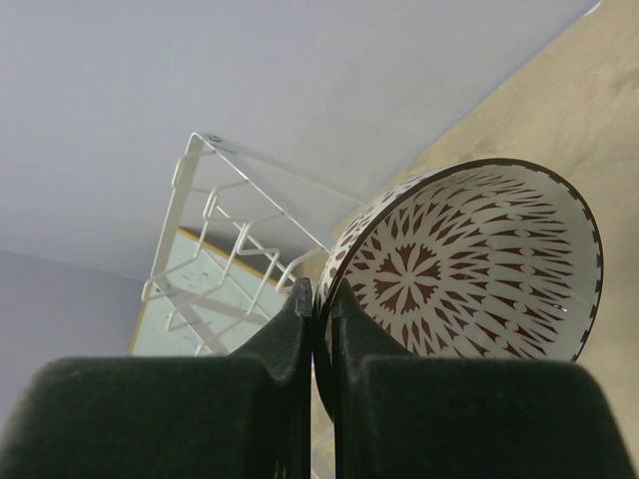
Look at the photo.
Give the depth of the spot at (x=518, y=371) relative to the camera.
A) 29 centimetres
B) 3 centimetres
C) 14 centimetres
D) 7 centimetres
B)
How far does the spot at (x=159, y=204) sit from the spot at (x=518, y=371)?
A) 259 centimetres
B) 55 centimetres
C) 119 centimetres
B)
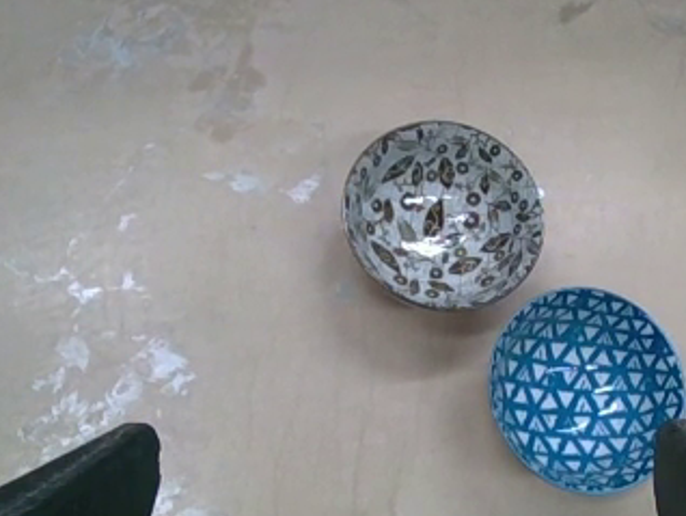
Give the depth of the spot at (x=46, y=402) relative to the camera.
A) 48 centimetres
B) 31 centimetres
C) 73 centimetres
A)
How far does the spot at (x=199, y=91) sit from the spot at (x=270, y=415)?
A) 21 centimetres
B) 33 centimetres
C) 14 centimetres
A)
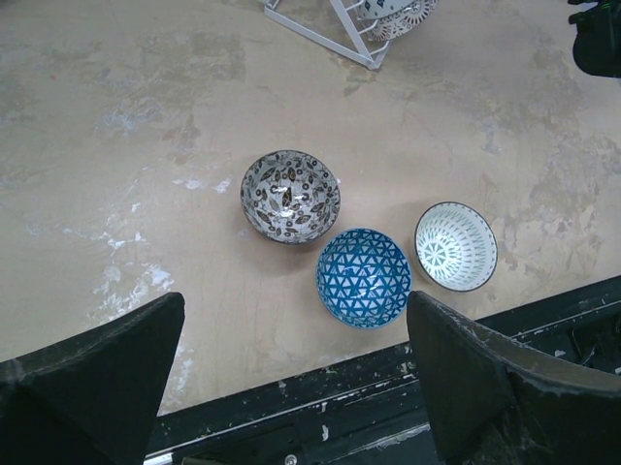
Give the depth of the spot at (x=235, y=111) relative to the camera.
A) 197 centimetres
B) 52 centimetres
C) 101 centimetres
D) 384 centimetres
B)
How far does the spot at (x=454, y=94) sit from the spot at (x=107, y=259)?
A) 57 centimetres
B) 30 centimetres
A)
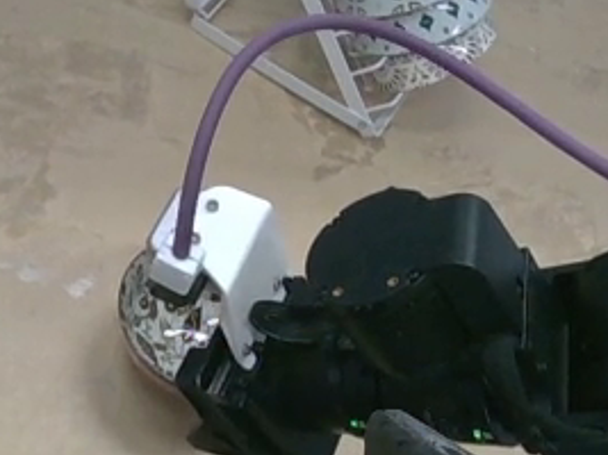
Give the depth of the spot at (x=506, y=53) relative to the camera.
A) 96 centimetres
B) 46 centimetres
A)
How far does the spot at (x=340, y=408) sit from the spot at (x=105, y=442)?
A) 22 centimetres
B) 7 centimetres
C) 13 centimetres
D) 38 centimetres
A)
